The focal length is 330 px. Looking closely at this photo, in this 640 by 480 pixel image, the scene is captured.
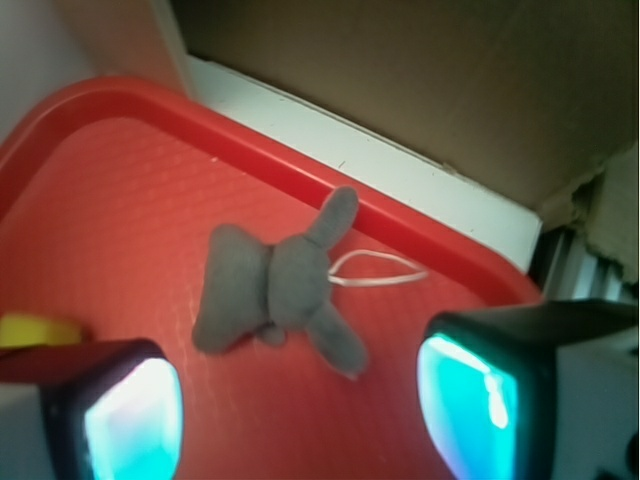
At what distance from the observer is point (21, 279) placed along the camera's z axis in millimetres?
154

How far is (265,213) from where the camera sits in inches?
6.64

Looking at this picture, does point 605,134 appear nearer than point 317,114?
Yes

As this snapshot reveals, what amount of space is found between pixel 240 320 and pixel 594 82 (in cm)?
16.2

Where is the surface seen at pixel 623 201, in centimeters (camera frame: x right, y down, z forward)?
(17.2, -2.3, 16.1)

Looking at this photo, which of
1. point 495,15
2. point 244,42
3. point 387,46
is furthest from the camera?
point 244,42

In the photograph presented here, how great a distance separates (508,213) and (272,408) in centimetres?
16.0

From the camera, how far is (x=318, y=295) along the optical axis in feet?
0.385

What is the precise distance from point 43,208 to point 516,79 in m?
0.230

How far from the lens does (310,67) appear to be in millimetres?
167

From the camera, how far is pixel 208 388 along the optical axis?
0.480ft

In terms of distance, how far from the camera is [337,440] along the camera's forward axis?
5.64 inches

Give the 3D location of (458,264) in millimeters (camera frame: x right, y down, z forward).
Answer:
(74, 9, 155)

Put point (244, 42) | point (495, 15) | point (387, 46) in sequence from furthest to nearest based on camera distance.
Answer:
point (244, 42) → point (387, 46) → point (495, 15)

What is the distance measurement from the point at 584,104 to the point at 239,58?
16.8cm

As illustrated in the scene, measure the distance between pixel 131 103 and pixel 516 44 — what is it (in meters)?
0.181

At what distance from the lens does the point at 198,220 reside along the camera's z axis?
6.54 inches

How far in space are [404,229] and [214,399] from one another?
116 millimetres

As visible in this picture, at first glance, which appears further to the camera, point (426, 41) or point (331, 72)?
point (331, 72)

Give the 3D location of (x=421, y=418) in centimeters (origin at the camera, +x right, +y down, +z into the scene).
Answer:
(5.4, 8.0, 14.7)

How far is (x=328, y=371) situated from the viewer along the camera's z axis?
0.151 m

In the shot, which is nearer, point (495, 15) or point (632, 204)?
point (495, 15)

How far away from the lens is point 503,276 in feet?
0.491
